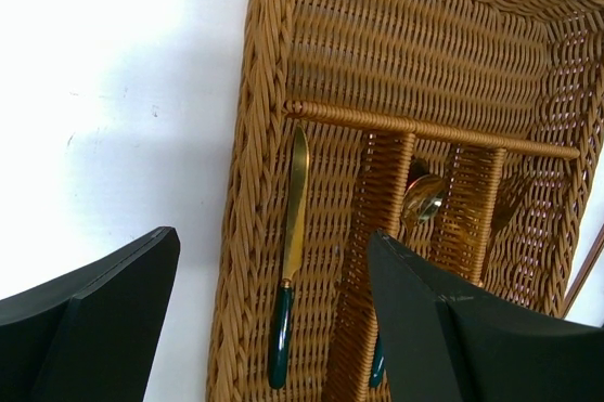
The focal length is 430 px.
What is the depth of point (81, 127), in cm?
24.5
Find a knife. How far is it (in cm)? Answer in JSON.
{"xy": [278, 360], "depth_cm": 31.2}
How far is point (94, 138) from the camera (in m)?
0.249
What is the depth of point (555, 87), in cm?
36.1
